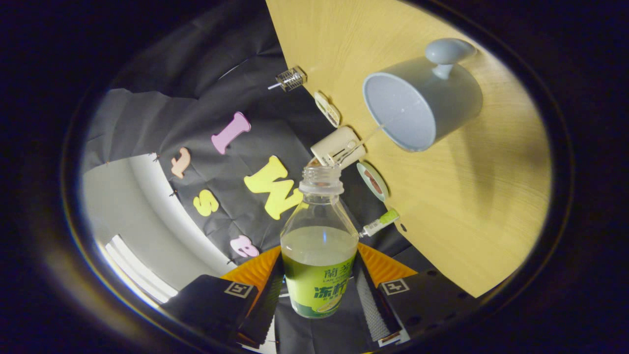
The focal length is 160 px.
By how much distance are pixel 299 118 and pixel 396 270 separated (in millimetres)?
819

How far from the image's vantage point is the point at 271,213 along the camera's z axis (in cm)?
93.9

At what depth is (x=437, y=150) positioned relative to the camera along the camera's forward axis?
0.677 feet

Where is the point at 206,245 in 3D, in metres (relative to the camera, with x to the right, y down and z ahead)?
(-1.108, 0.733, 1.132)

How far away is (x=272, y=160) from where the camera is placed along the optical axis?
0.84 metres

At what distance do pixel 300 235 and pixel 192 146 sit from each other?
1.21 metres

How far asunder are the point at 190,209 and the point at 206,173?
45.8 centimetres

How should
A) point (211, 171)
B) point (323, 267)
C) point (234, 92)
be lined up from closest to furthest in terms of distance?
point (323, 267), point (234, 92), point (211, 171)

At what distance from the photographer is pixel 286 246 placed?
10.2 cm

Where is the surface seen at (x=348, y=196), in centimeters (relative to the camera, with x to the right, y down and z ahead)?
(16.3, 10.4, 85.6)

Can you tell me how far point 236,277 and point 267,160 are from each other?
83.1 cm

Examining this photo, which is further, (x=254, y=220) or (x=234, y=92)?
(x=254, y=220)

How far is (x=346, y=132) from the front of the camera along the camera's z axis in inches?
18.68

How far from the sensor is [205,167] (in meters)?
0.88

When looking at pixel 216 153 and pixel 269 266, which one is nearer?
pixel 269 266

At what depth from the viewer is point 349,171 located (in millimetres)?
814

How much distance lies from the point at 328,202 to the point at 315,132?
72.9cm

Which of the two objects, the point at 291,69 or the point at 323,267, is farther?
the point at 291,69

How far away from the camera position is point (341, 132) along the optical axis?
0.48m

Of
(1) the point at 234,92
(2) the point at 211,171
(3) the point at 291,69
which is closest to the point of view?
(3) the point at 291,69

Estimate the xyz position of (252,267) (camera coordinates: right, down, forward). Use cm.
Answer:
(-4.8, 7.2, 9.0)

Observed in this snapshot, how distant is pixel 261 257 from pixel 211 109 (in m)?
1.10

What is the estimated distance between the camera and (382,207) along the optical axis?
2.788 ft
